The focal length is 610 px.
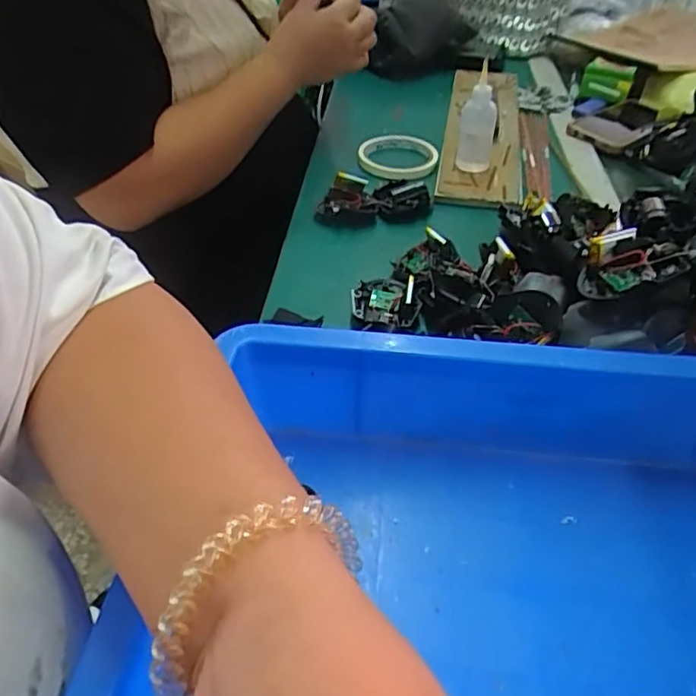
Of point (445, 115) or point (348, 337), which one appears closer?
point (348, 337)

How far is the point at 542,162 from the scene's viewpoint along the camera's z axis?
28.12 inches

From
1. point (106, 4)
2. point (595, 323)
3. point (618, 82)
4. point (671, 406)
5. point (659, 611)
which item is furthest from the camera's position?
point (618, 82)

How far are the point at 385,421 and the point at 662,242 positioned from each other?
0.220 metres

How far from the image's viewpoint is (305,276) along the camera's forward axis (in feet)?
1.837

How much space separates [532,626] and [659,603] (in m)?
0.067

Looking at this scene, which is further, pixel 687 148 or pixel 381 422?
pixel 687 148

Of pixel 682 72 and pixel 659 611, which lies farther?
pixel 682 72

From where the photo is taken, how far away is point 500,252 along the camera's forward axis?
48.9 centimetres

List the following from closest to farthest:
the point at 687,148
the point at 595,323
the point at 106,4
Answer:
the point at 595,323, the point at 106,4, the point at 687,148

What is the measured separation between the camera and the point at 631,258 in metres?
0.395

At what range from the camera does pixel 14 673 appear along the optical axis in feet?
0.639

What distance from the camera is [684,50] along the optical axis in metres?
0.900

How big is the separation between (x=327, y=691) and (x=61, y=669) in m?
0.153

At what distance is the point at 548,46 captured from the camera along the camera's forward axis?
1043 mm

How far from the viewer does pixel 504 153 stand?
0.710 metres

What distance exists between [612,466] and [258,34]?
595 millimetres

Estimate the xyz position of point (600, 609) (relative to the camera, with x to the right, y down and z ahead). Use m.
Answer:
(0.131, 0.136, 0.315)

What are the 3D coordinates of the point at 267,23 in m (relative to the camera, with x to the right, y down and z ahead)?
(-0.093, -0.378, 0.706)

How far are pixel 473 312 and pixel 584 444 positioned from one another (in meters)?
0.107

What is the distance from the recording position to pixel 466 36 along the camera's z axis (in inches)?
39.61

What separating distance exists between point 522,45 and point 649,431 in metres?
0.880

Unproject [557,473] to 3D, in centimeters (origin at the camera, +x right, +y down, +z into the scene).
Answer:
(12.8, 7.7, 37.2)
